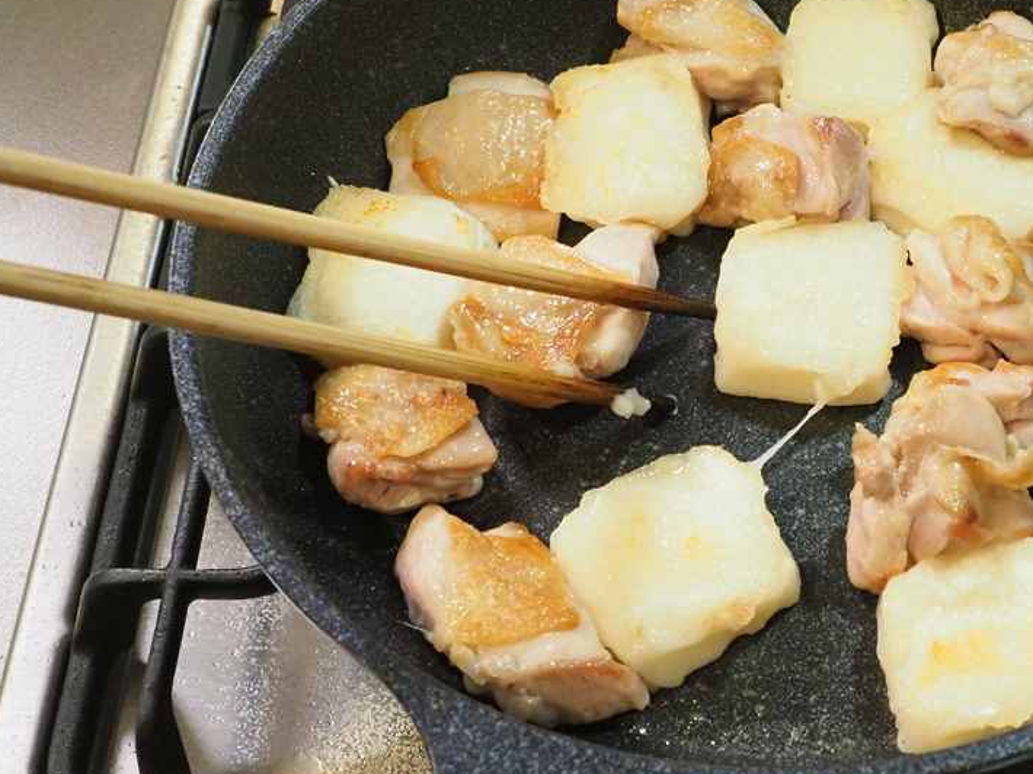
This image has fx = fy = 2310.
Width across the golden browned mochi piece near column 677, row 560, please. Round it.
approx. 2 inches
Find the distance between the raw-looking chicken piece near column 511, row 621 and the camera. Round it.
approx. 20 inches
